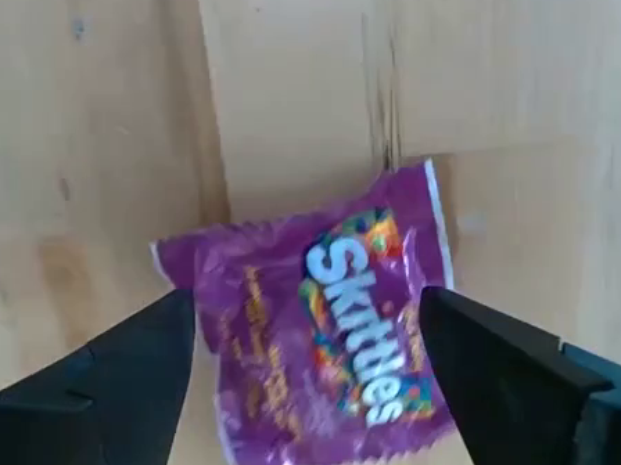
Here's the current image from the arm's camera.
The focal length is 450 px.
- Are my finger tips less than 2cm off from the purple packet located at (307, 281)?
A) No B) Yes
- B)
